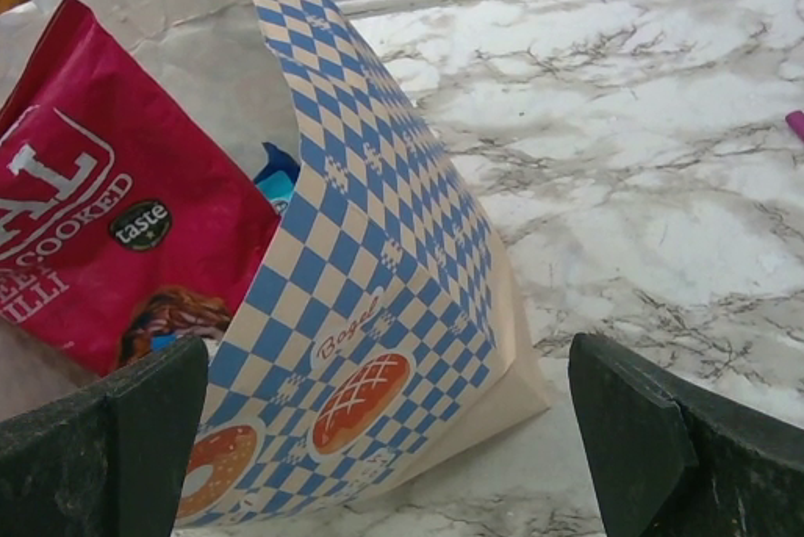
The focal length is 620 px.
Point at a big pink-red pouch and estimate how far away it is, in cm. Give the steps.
Pixel: (111, 234)
Opposite edges: (7, 318), (189, 117)
Span in the image = sqrt((189 - 7)**2 + (318 - 117)**2) = 271 px
Real span ~ 13.4 cm
Distance from the camera = focal length * real span / span in the image = 620 * 13.4 / 271 = 30.7 cm
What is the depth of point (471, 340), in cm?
29.2
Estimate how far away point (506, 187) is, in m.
0.501
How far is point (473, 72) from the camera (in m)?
0.588
